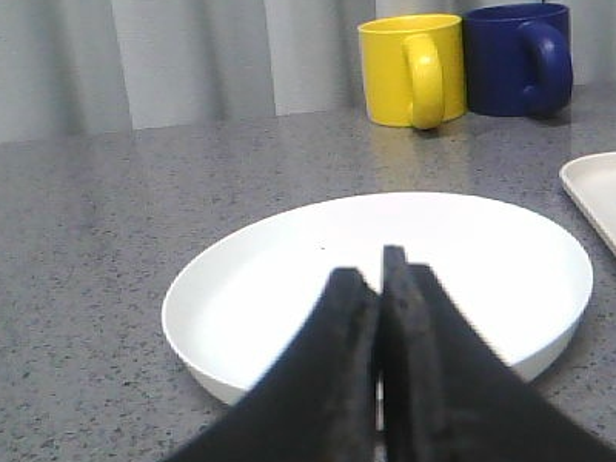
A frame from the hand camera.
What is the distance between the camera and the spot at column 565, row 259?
13.1in
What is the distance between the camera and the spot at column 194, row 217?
19.3in
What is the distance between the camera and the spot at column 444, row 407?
3.1in
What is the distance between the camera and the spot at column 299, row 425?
3.0in
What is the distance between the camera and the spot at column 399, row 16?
26.3in
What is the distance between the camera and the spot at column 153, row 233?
18.7in
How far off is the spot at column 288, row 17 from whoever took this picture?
26.7in
